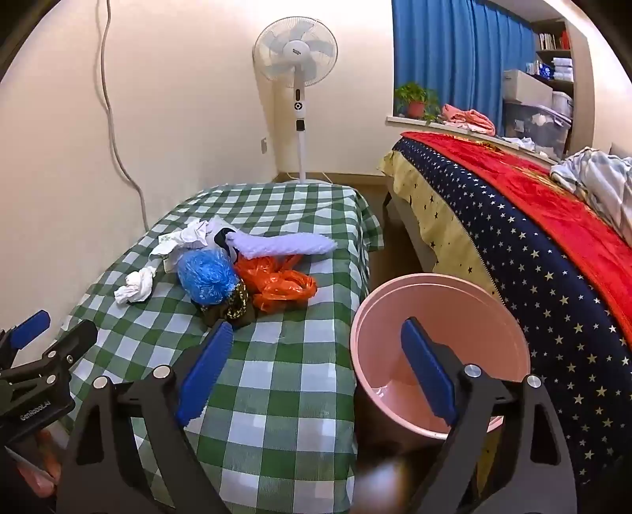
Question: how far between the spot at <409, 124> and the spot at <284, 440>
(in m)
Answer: ~1.714 metres

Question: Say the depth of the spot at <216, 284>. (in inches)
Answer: ~9.9 inches

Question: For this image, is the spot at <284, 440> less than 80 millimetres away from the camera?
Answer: no

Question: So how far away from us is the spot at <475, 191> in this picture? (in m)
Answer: ~0.378 metres

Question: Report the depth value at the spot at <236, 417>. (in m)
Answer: ~0.175 metres

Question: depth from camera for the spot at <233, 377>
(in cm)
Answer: ~20.9 centimetres

